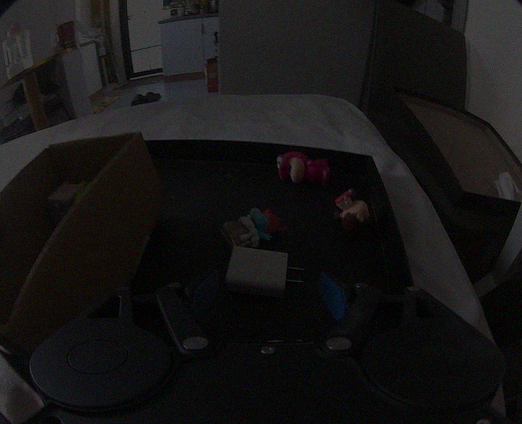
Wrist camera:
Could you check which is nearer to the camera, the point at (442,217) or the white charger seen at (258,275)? The white charger seen at (258,275), by the look of it.
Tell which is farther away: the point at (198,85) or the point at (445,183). The point at (198,85) is farther.
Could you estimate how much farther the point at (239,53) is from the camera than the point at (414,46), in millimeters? About 685 mm.
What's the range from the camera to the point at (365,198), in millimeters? I'd say 277 mm.
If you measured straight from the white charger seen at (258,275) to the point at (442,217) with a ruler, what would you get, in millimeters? Around 293 mm.
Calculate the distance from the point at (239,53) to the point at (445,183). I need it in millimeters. Around 1284 mm, point to point.
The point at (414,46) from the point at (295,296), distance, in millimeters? About 726 mm.
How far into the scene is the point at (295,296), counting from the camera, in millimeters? Approximately 184 mm.
